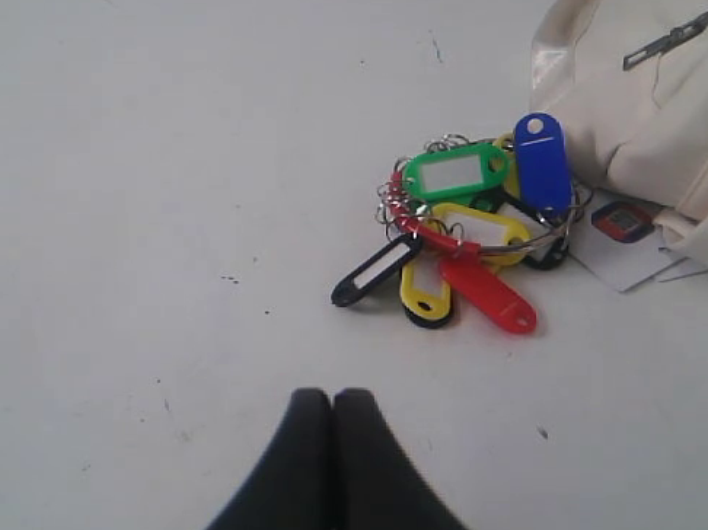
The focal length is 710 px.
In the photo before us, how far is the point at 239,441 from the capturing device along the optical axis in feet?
0.876

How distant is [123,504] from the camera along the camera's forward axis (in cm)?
25.0

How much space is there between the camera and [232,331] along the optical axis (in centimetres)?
30.6

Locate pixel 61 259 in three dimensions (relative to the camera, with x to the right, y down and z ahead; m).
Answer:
(-0.140, -0.002, 0.339)

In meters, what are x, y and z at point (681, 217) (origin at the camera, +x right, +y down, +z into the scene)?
(0.141, -0.021, 0.319)

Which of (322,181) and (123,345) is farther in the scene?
(322,181)

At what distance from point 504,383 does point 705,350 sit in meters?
0.082

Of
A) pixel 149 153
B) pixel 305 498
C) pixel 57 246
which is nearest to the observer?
pixel 305 498

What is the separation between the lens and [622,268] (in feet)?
1.064

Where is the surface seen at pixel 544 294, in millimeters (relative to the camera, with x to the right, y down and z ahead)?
(82, 13, 317)

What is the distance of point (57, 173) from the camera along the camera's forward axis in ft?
1.269

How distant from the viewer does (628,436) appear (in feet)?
0.877

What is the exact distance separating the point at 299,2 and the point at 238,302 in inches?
11.36

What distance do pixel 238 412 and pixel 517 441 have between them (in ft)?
0.343

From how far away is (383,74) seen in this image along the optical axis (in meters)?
0.445

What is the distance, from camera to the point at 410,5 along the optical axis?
50.6 centimetres

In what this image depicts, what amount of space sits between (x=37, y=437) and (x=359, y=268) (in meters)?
0.145

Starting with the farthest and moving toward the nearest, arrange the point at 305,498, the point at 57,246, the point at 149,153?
1. the point at 149,153
2. the point at 57,246
3. the point at 305,498

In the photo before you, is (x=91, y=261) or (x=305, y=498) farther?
(x=91, y=261)

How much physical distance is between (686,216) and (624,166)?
34 millimetres

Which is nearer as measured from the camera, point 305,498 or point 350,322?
point 305,498

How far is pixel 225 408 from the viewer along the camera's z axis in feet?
0.911

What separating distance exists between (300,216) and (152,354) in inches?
4.07
